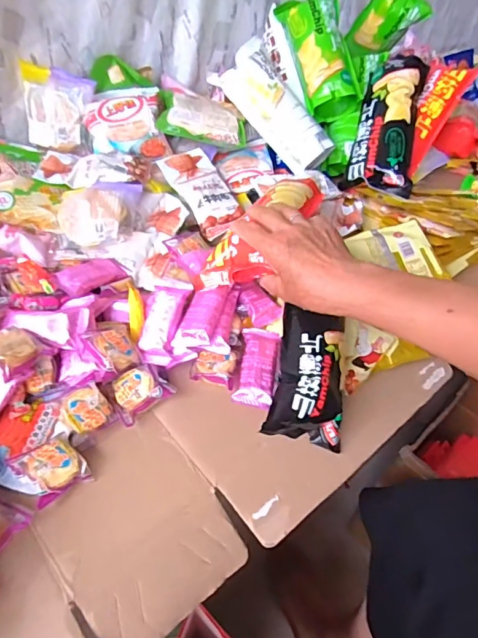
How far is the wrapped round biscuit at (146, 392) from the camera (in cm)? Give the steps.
Edge pixels: (118, 416), (166, 380)
True size ≈ 6.1 cm
Size in pixels = sqrt((166 - 118)^2 + (416 - 380)^2) = 60 px
Focal length ≈ 460 px
Distance from the camera = focal length * true size / size in pixels = 460 * 6.1 / 60 = 46.8 cm
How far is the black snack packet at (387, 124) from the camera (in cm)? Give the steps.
Edge pixels: (403, 53), (376, 188)
True size ≈ 21.1 cm
Size in pixels = sqrt((403 - 376)^2 + (188 - 53)^2) = 138 px
Distance from the camera = focal length * true size / size in pixels = 460 * 21.1 / 138 = 70.3 cm
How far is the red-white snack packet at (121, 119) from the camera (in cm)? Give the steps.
Edge pixels: (88, 137), (166, 137)
True size ≈ 11.2 cm
Size in pixels = 166 - 88 = 78 px
Distance from the camera = focal length * true size / size in pixels = 460 * 11.2 / 78 = 66.1 cm
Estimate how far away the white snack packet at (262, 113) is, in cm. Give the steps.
Edge pixels: (234, 57), (325, 158)
True size ≈ 21.1 cm
Size in pixels = sqrt((325 - 234)^2 + (158 - 57)^2) = 136 px
Distance from the camera = focal length * true size / size in pixels = 460 * 21.1 / 136 = 71.4 cm
